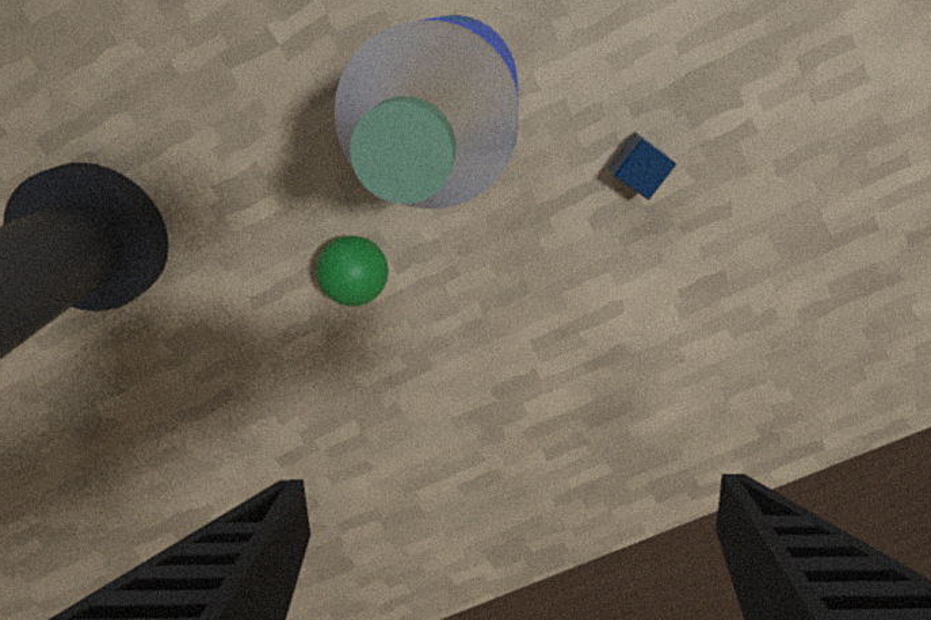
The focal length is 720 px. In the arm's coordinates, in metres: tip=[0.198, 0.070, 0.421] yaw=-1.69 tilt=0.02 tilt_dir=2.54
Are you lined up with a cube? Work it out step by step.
Cube: pixel (641, 165)
Spot straight below the gripper: (513, 147)
Gap right in the picture: about 0.072 m
Gap up in the picture: about -0.005 m
Picture right, in the arm's axes = (cos(yaw), sin(yaw)) = (cos(-1.69), sin(-1.69)) = (-0.119, -0.993)
Picture up, in the arm's axes = (-sin(yaw), cos(yaw)) = (0.993, -0.119)
Move = gap right * picture right + gap up * picture up = 0.072 * (-0.119, -0.993) + (-0.005) * (0.993, -0.119) = (-0.014, -0.071) m
Goal = tip + move = (0.198, 0.070) + (-0.014, -0.071) = (0.184, -0.001) m
Length of the move = sqrt((-0.014)^2 + (-0.071)^2) = 0.072 m
Lined up (within 0.02 m)? 0.072 >= 0.02, so no
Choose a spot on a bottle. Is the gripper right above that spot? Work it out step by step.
Bottle: pixel (415, 130)
Spot straight below the gripper: (513, 147)
Gap right in the picture: about -0.029 m
Gap up in the picture: about 0.046 m
Picture right, in the arm's axes = (cos(yaw), sin(yaw)) = (cos(-1.69), sin(-1.69)) = (-0.119, -0.993)
Picture up, in the arm's axes = (-sin(yaw), cos(yaw)) = (0.993, -0.119)
Move = gap right * picture right + gap up * picture up = -0.029 * (-0.119, -0.993) + 0.046 * (0.993, -0.119) = (0.049, 0.023) m
Goal = tip + move = (0.198, 0.070) + (0.049, 0.023) = (0.247, 0.093) m
Length of the move = sqrt(0.049^2 + 0.023^2) = 0.054 m
Lined up (within 0.02 m)? 0.054 >= 0.02, so no
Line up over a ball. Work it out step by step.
Ball: pixel (351, 271)
Spot straight below the gripper: (513, 147)
Gap right in the picture: about -0.093 m
Gap up in the picture: about -0.063 m
Picture right, in the arm's axes = (cos(yaw), sin(yaw)) = (cos(-1.69), sin(-1.69)) = (-0.119, -0.993)
Picture up, in the arm's axes = (-sin(yaw), cos(yaw)) = (0.993, -0.119)
Move = gap right * picture right + gap up * picture up = -0.093 * (-0.119, -0.993) + (-0.063) * (0.993, -0.119) = (-0.051, 0.100) m
Goal = tip + move = (0.198, 0.070) + (-0.051, 0.100) = (0.147, 0.170) m
Length of the move = sqrt((-0.051)^2 + 0.100^2) = 0.112 m
Lined up before moving (within 0.02 m)? 0.112 >= 0.02, so no
